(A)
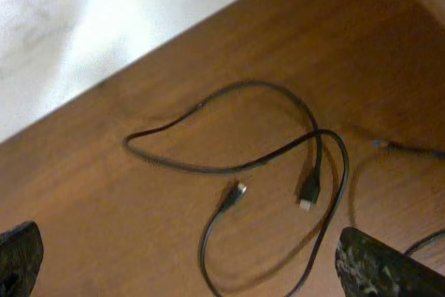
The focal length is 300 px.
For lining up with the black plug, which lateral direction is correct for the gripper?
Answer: right
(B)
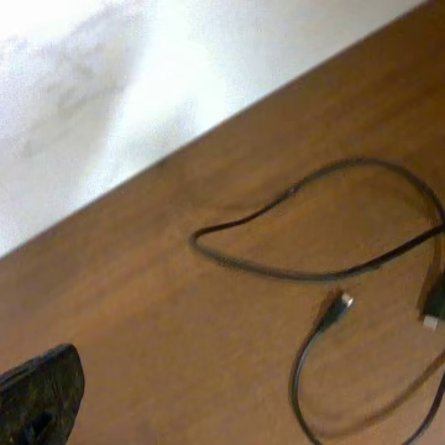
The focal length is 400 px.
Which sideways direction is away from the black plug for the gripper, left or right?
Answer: left
